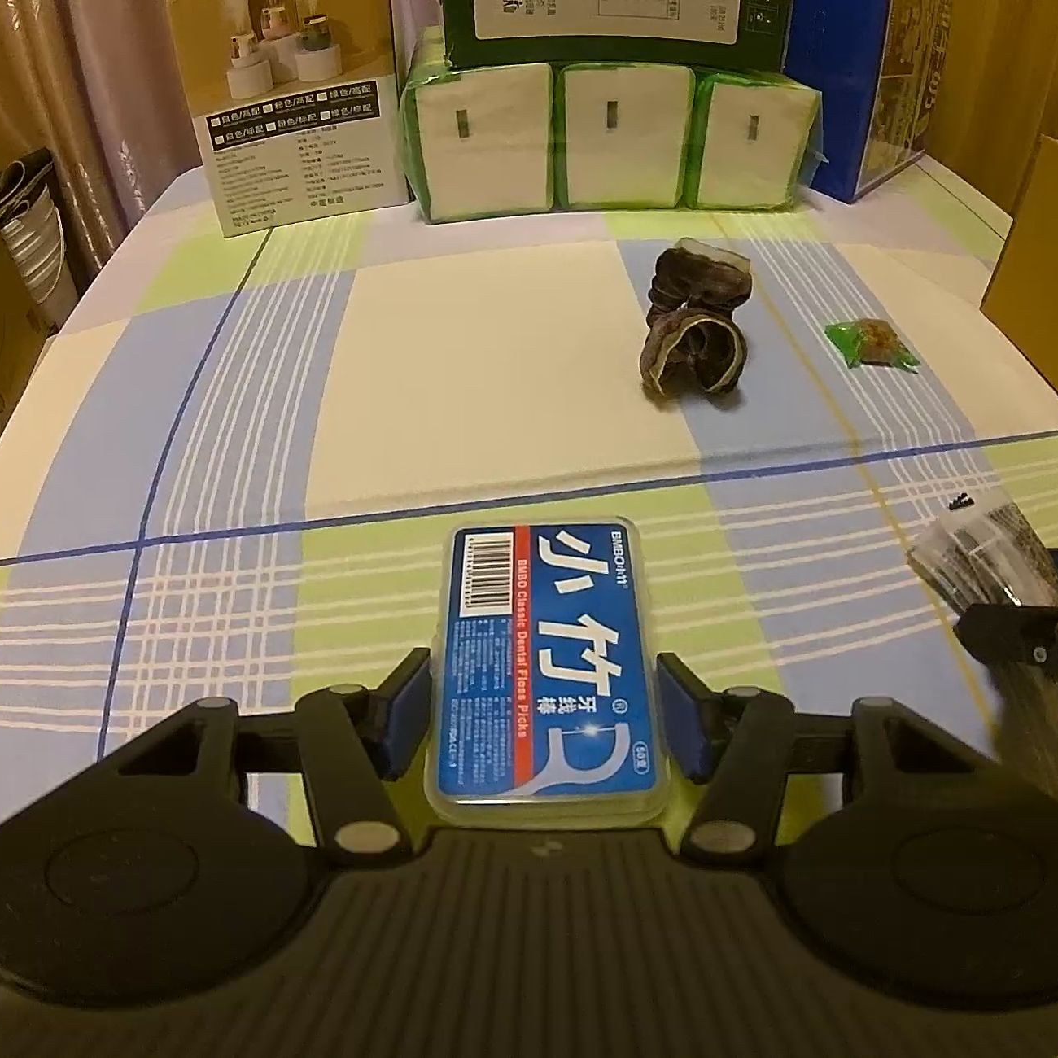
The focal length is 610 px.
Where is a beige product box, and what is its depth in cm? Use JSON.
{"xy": [293, 97], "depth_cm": 27.5}
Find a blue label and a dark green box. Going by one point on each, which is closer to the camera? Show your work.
Blue label: at (546, 688), depth ≈ 13.4 cm
Dark green box: at (723, 34), depth ≈ 25.7 cm
Compare the depths: 13.4 < 25.7
Closer to the camera: blue label
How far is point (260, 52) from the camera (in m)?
0.24
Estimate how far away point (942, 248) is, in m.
0.35
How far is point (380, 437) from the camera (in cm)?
22.9
